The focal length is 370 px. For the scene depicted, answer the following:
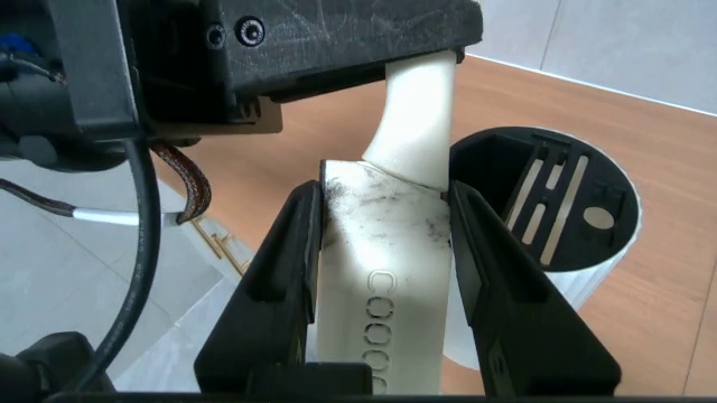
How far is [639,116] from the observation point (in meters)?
0.593

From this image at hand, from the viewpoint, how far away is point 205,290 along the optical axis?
1.276m

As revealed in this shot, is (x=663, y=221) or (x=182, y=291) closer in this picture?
(x=663, y=221)

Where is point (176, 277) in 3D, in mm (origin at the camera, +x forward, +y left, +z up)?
(1160, 582, -240)

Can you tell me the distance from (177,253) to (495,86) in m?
1.006

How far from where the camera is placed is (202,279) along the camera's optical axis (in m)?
1.249

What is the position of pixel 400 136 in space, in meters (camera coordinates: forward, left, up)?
(0.128, -0.015, 0.023)

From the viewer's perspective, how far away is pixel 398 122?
12.8 centimetres

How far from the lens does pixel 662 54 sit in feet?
1.756

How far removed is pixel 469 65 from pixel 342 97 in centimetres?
27.3

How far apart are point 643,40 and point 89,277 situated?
1.288 m

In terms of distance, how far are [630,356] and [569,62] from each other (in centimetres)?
48.4

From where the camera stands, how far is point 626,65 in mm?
574

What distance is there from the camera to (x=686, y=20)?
49.6 cm

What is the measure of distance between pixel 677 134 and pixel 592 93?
139 mm

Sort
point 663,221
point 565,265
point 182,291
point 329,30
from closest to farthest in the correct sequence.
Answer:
point 329,30 → point 565,265 → point 663,221 → point 182,291

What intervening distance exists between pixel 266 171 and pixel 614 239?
0.521 meters

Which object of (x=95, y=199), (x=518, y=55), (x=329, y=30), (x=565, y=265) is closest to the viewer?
(x=329, y=30)

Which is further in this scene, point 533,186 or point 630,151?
point 630,151

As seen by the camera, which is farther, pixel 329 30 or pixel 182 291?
pixel 182 291

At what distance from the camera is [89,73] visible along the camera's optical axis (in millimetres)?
96

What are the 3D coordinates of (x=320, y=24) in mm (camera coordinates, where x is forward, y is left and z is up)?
(114, 12, 56)

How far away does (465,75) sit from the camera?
0.747 m
